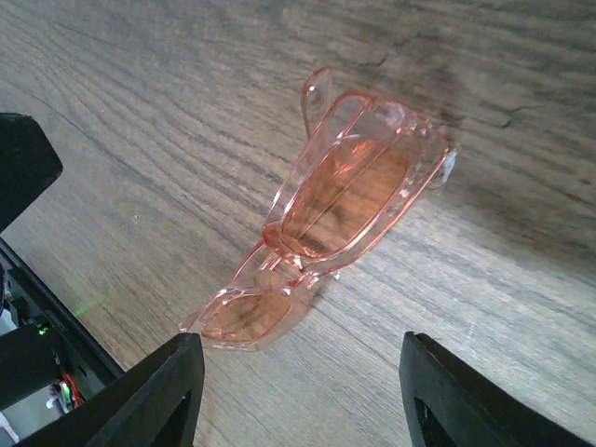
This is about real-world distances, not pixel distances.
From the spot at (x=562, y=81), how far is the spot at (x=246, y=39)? That's roughly 11.4 centimetres.
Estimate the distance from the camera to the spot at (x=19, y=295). 37.5 centimetres from the camera.
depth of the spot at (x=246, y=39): The camera is 15.1 centimetres from the spot at (x=246, y=39).
